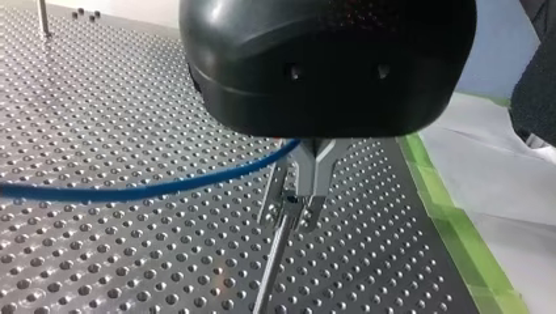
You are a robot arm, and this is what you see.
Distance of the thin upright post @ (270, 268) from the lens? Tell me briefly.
In camera coordinates, the thin upright post @ (270, 268) has a depth of 9.5 inches.
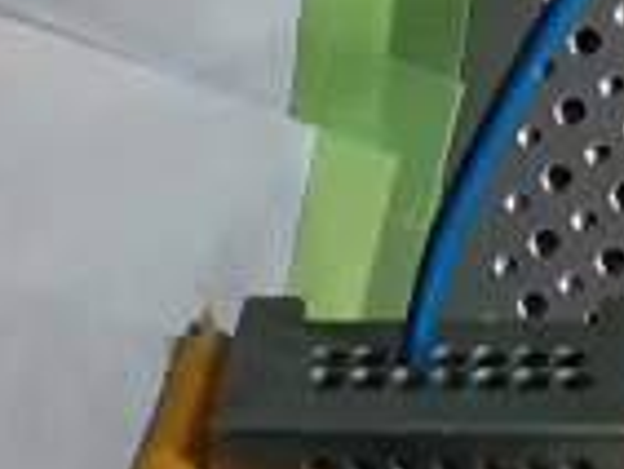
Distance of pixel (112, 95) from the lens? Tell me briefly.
In camera coordinates, pixel (112, 95) has a depth of 16.8 inches.
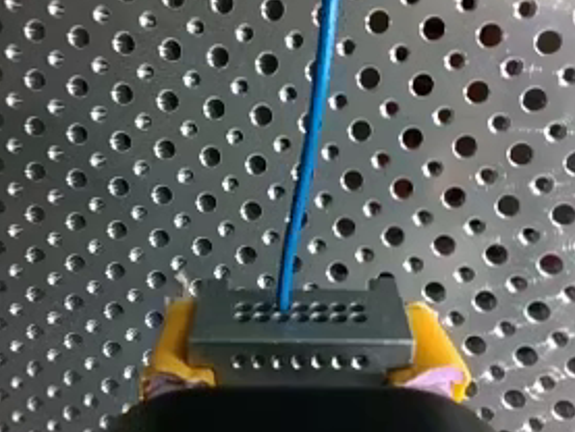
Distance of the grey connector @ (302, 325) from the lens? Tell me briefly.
In camera coordinates, the grey connector @ (302, 325) has a depth of 4.5 inches.
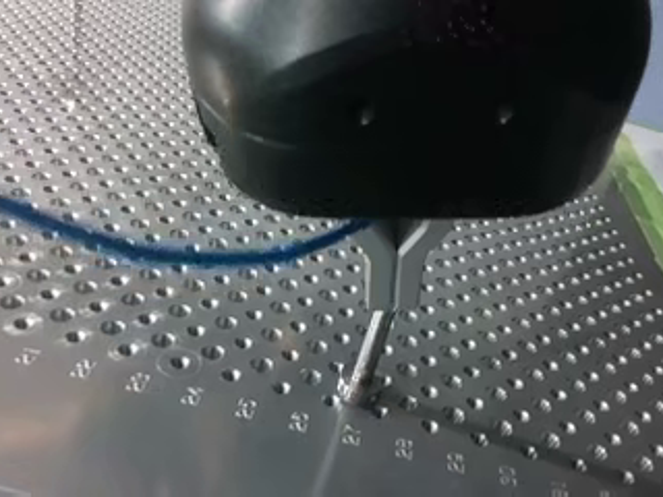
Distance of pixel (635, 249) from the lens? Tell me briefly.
In camera coordinates, pixel (635, 249) has a depth of 17.1 inches.
